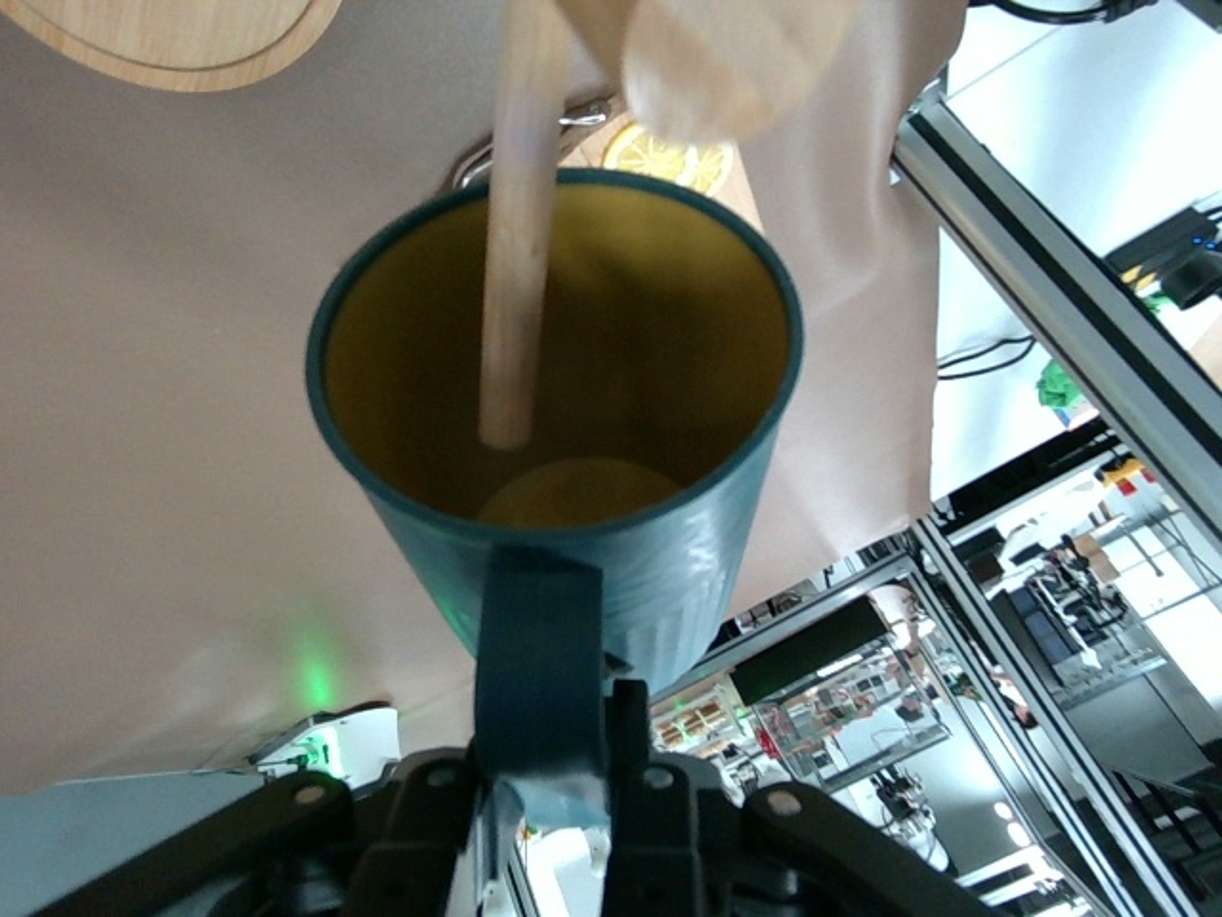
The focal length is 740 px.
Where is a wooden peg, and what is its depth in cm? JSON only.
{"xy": [518, 251], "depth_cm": 12.3}
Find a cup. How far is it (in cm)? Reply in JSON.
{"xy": [575, 554], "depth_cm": 10.9}
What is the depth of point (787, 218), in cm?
55.8
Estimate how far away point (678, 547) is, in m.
0.12
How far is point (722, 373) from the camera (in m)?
0.16
